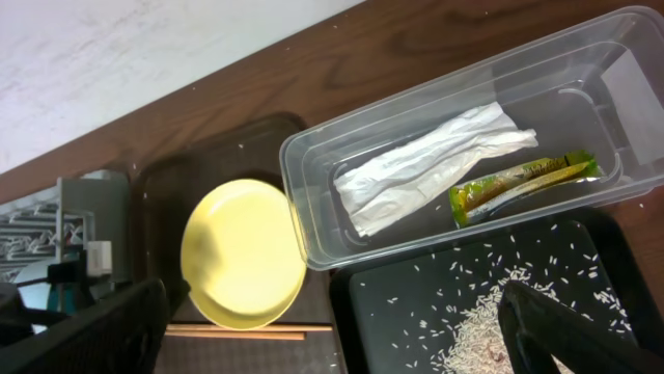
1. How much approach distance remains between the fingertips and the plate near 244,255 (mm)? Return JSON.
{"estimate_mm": 290}
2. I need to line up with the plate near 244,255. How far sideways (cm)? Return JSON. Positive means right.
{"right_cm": -11.3}
